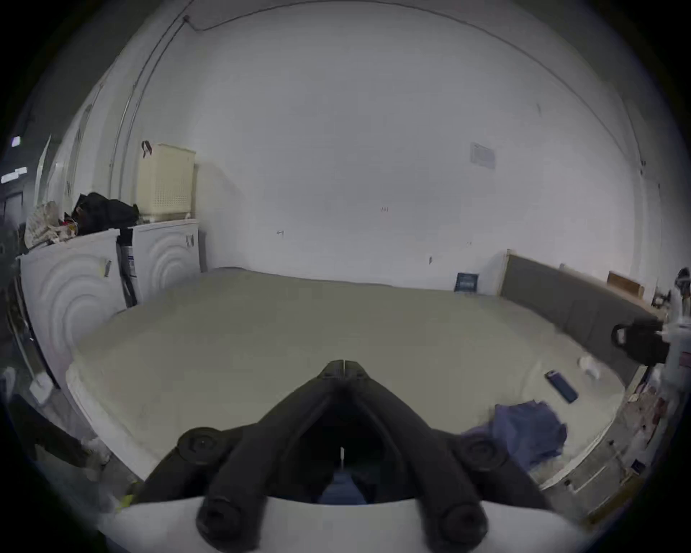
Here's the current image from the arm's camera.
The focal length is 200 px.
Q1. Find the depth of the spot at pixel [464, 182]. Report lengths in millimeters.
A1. roughly 1121 millimeters

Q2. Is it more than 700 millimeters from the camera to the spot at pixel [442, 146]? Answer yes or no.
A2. yes

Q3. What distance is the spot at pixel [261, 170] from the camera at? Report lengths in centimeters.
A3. roughly 116.2 centimeters

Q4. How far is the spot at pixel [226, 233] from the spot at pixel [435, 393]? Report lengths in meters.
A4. roughly 1.500 meters

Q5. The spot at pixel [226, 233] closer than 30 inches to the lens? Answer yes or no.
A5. no

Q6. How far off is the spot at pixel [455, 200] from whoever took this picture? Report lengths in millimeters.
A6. roughly 1159 millimeters

